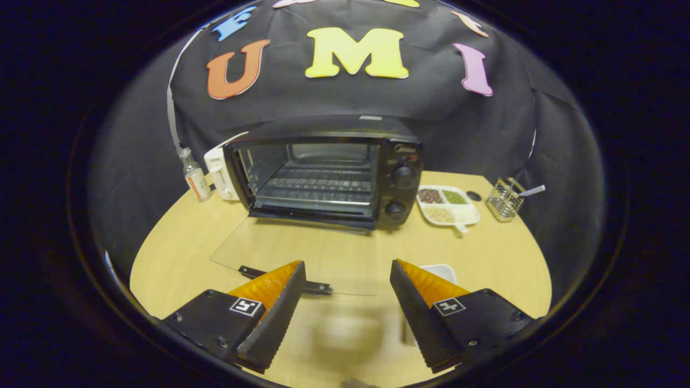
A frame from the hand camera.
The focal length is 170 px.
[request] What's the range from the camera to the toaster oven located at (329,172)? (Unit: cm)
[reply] approximately 46.3 cm
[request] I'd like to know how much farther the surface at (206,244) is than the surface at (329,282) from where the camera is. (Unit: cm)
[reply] approximately 4.0 cm
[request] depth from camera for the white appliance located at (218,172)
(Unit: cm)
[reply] approximately 34.7 cm
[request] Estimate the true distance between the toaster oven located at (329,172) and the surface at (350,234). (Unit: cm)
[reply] approximately 21.0 cm
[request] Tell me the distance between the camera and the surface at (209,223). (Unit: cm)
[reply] approximately 34.3 cm
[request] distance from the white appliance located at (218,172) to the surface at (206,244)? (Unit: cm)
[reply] approximately 20.9 cm
